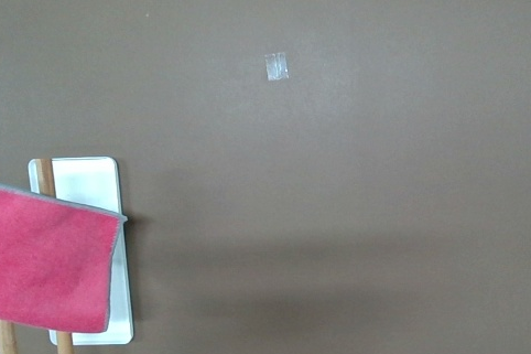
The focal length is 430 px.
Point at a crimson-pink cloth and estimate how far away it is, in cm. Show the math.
Location: (31, 255)
Endpoints: (15, 321), (40, 195)
Size in pixels = √((40 − 15)² + (321 − 195)²) = 128 px
Actual size ≈ 12.3 cm
Depth = focal length × actual size / size in pixels = 430 × 12.3 / 128 = 41.3 cm
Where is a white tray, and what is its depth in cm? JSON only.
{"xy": [87, 179], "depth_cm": 52.2}
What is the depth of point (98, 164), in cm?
52.0
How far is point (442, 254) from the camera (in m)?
0.538
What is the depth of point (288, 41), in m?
0.505
